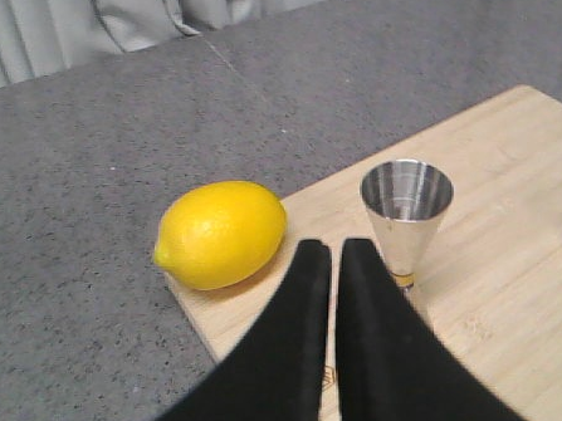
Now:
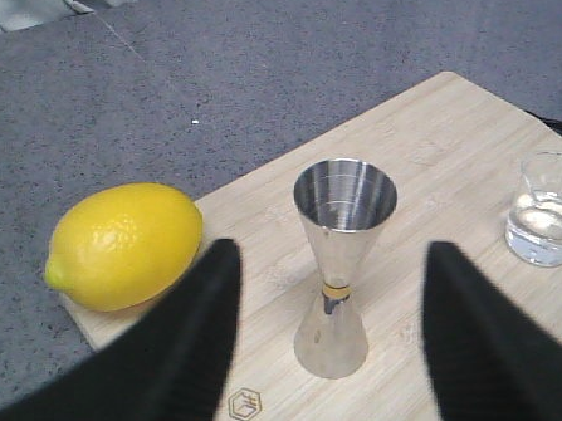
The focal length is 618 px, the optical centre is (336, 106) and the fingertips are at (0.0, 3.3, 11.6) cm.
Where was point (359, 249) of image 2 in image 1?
[419, 240]
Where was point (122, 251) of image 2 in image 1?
[217, 237]
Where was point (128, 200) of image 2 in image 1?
[224, 195]
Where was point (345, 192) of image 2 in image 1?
[407, 190]
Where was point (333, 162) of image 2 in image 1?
[396, 163]
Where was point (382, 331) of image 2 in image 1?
[447, 321]
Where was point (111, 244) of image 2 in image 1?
[208, 231]
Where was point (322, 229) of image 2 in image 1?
[386, 220]
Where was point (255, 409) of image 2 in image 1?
[330, 382]
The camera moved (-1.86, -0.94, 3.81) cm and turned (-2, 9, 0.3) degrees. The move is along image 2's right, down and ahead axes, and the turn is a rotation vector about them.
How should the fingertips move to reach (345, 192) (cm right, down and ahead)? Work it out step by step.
Same point in image 1: (407, 190)
Lens distortion: small
Corrected for the turn = (407, 190) rotated by (2, -9, -0.3) degrees = (310, 168)
Disparity in x = 310 - 345 = -35 px
Pixels from centre = 310 - 336 = -26 px
Depth = (focal length × move right - pixels from centre × move ahead) / disparity = (618 × (-1.86) - (-26) × 3.81) / (-35) = (-1149.48 - (-99.06)) / (-35) = -1050.42 / (-35) = 30.0 cm
Right of the camera = (x - centre x) × depth / focal length = (345 - 336) × 30.0 / 618 = 0.4 cm
Down from the camera = (y - centre y) × depth / focal length = (192 - 106) × 30.0 / 618 = 4.2 cm
Offset = (right, down, depth) - fingertips = (0.4, 4.2, 30.0) - (0.0, 3.3, 11.6) = (0.4, 0.9, 18.4) cm
Between the fingers? no
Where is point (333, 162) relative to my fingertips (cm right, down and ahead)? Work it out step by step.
Same point in image 1: (396, 163)
Lens distortion: small
Corrected for the turn = (396, 163) rotated by (2, -9, -0.3) degrees = (299, 141)
Disparity in x = 299 - 333 = -34 px
Pixels from centre = 299 - 336 = -37 px
Depth = (focal length × move right - pixels from centre × move ahead) / disparity = (618 × (-1.86) - (-37) × 3.81) / (-34) = (-1149.48 - (-140.97)) / (-34) = -1008.51 / (-34) = 29.7 cm
Right of the camera = (x - centre x) × depth / focal length = (333 - 336) × 29.7 / 618 = -0.1 cm
Down from the camera = (y - centre y) × depth / focal length = (162 - 106) × 29.7 / 618 = 2.7 cm
Offset = (right, down, depth) - fingertips = (-0.1, 2.7, 29.7) - (0.0, 3.3, 11.6) = (-0.1, -0.6, 18.1) cm
Between the fingers? no
